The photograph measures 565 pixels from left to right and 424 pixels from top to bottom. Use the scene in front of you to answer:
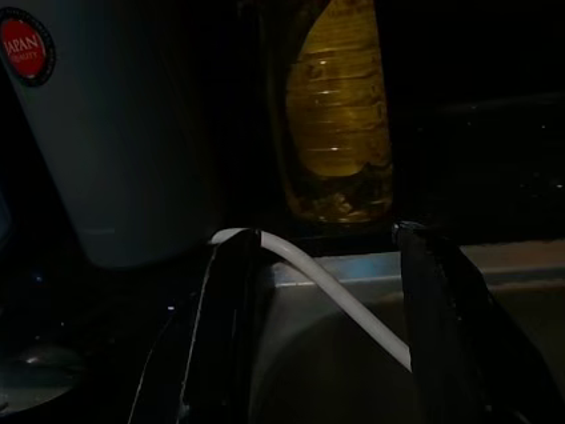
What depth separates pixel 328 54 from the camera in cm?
35.0

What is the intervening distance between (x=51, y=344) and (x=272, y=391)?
0.12 meters

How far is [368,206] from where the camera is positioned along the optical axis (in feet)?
1.24

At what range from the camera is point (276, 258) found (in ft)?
1.22

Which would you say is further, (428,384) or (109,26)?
(109,26)

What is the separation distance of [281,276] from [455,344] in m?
0.29

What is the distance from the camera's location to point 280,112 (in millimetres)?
373

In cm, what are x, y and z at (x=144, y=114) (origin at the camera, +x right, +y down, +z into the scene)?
(-8.6, -6.1, 33.1)

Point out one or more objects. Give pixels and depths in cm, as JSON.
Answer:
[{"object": "yellow bottle", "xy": [331, 78], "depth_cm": 35.6}, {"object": "red badge", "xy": [24, 48], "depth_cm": 30.6}]

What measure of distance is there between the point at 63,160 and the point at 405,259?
29.0 cm

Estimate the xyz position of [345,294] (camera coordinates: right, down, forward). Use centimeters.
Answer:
(3.9, 5.0, 33.9)

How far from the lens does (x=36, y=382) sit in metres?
0.24

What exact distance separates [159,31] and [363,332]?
223 mm

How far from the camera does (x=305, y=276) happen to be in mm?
360

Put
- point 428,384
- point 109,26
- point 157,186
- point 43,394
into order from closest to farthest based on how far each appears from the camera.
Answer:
point 428,384, point 43,394, point 109,26, point 157,186

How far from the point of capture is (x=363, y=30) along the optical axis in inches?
13.24

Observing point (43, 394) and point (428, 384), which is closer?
point (428, 384)

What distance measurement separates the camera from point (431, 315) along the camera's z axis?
8.7 centimetres
